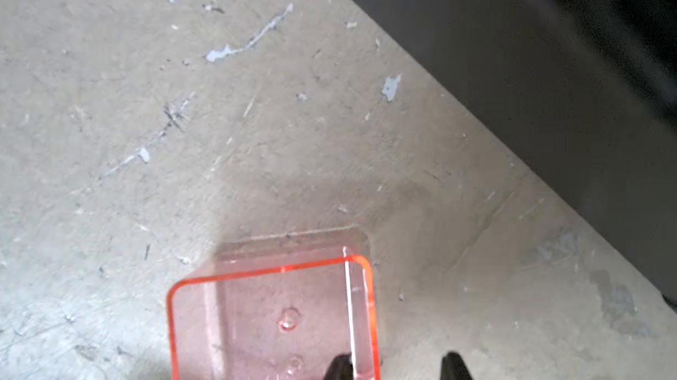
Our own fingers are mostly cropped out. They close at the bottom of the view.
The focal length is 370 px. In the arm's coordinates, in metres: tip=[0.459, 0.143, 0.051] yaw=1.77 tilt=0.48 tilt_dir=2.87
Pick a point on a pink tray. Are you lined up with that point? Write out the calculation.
Pink tray: at (267, 339)
Where the gripper would land: (371, 312)
Error right in the picture ≈ -0.036 m
Error up in the picture ≈ -0.006 m
Picture right, in the arm's axes = (cos(yaw), sin(yaw)) = (cos(1.77), sin(1.77)) = (-0.198, 0.980)
Picture up, in the arm's axes = (-sin(yaw), cos(yaw)) = (-0.980, -0.198)
Move = error right * picture right + error up * picture up = -0.036 * (-0.198, 0.980) + (-0.006) * (-0.980, -0.198) = (0.013, -0.034) m
New position = tip + move = (0.459, 0.143) + (0.013, -0.034) = (0.472, 0.109) m
Distance to move = sqrt(0.013^2 + (-0.034)^2) = 0.036 m
Lined up (within 0.02 m)? 0.036 >= 0.02, so no
